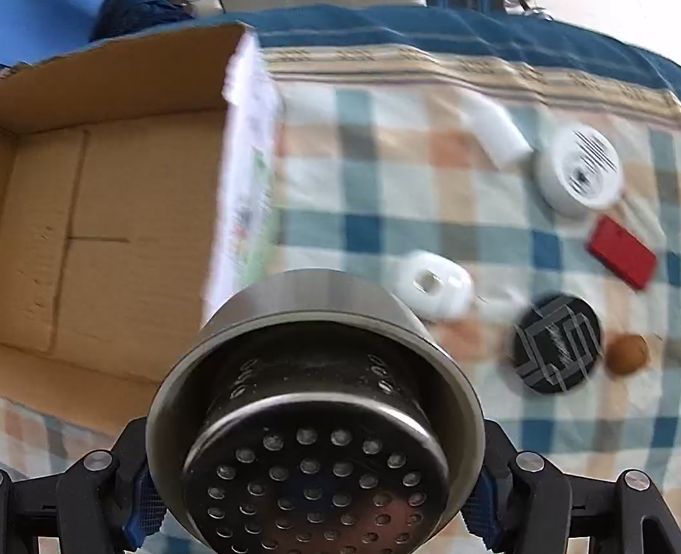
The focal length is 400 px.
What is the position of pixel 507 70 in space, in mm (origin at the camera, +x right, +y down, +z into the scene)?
(125, -150, 247)

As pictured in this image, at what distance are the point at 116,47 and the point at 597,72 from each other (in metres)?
0.332

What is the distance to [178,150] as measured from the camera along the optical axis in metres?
0.264

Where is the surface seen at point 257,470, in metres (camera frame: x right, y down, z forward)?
(-0.014, 0.034, 0.064)

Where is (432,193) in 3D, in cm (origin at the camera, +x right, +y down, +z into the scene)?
(6.0, -5.4, 25.2)

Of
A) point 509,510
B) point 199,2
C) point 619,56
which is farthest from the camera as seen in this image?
point 199,2

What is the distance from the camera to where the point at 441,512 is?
7.0cm

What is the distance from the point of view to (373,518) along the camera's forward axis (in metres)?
0.069

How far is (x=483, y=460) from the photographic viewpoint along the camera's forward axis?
0.270 ft

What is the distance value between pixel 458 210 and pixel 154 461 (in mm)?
227

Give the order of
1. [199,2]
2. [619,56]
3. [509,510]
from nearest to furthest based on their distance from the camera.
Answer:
[509,510] < [619,56] < [199,2]

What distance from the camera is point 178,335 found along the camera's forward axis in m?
0.252

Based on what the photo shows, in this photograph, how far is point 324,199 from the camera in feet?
0.847

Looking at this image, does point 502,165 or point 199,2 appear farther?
point 199,2

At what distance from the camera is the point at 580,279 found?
9.36 inches

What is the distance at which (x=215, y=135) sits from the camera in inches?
10.37

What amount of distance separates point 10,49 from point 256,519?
0.832 meters

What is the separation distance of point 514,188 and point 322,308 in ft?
0.718

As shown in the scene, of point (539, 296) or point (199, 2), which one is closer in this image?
point (539, 296)

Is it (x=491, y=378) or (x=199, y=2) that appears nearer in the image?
(x=491, y=378)

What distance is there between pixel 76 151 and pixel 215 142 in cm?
13.5

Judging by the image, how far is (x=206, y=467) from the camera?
63mm

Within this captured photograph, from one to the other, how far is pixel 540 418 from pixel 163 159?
12.68 inches
